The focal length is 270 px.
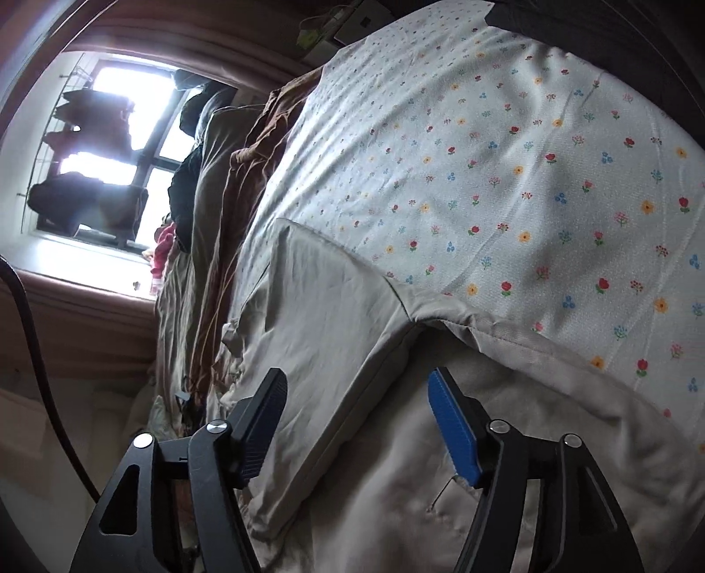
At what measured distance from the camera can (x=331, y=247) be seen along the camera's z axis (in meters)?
0.253

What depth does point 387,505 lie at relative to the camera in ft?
0.423

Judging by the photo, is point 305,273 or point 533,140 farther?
point 305,273

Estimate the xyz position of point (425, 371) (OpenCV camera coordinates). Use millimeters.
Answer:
(40, 39, 151)

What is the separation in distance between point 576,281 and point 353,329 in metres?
0.148

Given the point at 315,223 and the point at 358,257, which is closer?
the point at 358,257

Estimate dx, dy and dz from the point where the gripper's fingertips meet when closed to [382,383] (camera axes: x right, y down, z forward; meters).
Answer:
(0.015, 0.013, 0.034)

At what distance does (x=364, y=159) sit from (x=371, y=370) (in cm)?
22.0

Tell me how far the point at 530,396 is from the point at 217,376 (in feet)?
1.858

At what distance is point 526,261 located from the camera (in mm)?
121

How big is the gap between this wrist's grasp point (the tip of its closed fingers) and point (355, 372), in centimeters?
5.2

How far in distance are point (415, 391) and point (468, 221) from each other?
4.26 inches

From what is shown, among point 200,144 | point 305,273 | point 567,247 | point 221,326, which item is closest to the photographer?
point 567,247

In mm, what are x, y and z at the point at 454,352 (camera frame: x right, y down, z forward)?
(53, 27, 141)

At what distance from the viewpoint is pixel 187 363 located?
2.444 feet

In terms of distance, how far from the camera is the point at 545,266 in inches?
4.42

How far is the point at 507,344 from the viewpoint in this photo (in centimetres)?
10.3

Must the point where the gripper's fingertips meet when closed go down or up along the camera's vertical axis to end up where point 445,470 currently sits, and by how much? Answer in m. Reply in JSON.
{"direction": "down", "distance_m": 0.051}

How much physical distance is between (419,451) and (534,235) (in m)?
0.131

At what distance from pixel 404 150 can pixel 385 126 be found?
0.189ft

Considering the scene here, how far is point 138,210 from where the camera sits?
4.025 feet

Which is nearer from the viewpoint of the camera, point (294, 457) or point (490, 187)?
point (490, 187)

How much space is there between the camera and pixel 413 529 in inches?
4.45

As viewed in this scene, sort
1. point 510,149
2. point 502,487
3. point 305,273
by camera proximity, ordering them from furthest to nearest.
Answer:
1. point 305,273
2. point 510,149
3. point 502,487

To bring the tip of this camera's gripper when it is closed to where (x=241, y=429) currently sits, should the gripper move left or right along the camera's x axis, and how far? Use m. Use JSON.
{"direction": "left", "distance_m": 0.038}

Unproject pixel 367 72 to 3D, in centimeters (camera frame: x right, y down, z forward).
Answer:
(1.6, -34.7, 30.2)

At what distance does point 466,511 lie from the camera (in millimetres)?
99
